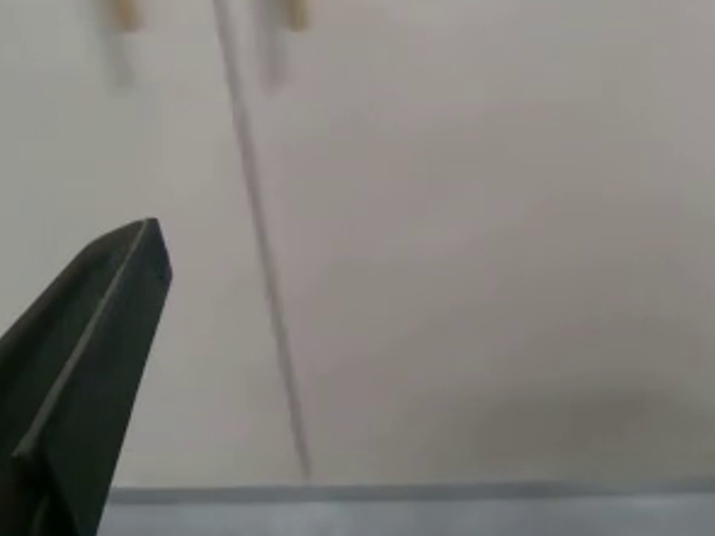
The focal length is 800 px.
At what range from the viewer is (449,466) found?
0.696 m

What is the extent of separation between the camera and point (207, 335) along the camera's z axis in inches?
22.96

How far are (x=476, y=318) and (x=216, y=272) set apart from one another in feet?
0.596

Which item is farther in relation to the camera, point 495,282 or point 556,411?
point 556,411

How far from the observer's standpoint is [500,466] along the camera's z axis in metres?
0.694

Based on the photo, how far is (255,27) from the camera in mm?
408

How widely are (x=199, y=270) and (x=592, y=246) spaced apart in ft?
0.848

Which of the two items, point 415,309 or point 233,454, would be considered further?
point 233,454

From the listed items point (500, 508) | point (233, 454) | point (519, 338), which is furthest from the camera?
point (500, 508)

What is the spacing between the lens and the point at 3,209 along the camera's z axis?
50.5 centimetres

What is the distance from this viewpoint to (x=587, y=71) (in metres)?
0.416

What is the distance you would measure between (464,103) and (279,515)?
56.5 centimetres

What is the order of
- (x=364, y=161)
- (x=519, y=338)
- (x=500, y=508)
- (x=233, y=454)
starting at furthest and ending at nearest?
(x=500, y=508), (x=233, y=454), (x=519, y=338), (x=364, y=161)

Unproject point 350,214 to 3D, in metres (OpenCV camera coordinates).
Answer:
(-0.004, -0.033, 0.494)

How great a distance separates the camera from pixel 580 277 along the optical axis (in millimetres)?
523

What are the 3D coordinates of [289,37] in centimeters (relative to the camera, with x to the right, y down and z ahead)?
(-3.5, -11.8, 41.1)

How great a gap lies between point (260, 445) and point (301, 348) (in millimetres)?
139

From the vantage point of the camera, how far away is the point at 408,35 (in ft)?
1.333

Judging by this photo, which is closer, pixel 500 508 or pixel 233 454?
pixel 233 454

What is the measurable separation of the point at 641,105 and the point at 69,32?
306 millimetres

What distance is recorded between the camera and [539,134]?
0.445m

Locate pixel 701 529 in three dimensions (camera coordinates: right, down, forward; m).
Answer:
(0.351, 0.267, 0.784)

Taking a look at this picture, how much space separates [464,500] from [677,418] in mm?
284
